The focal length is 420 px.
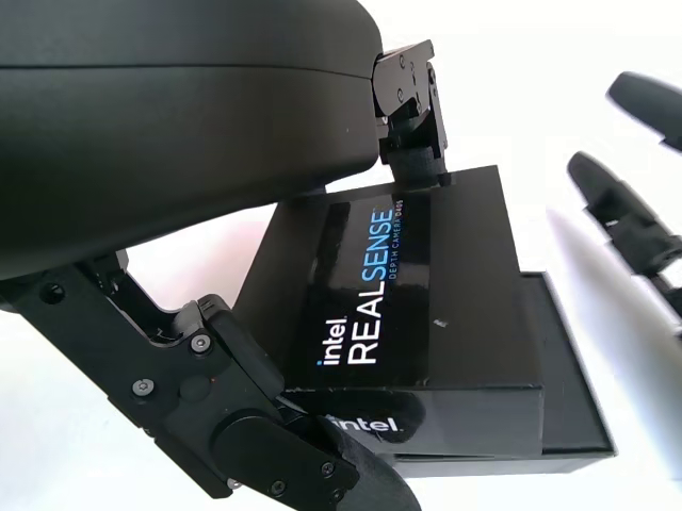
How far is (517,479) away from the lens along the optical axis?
7.89 inches

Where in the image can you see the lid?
[421,293]

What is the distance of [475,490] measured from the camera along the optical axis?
0.197 metres

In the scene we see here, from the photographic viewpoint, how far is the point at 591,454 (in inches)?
6.85
